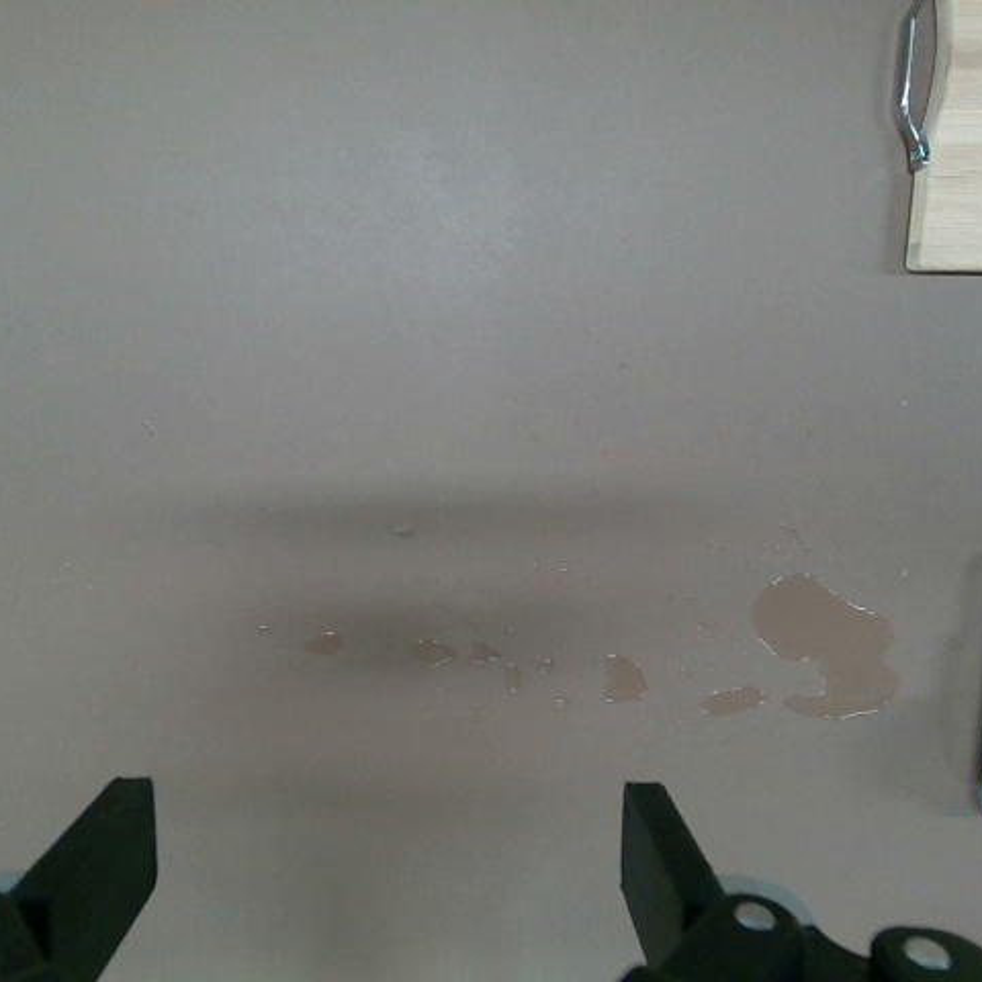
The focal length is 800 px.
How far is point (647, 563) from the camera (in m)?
0.536
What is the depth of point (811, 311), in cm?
50.2
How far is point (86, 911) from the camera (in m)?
0.122
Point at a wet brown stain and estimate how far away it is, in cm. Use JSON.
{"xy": [807, 622], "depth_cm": 54.6}
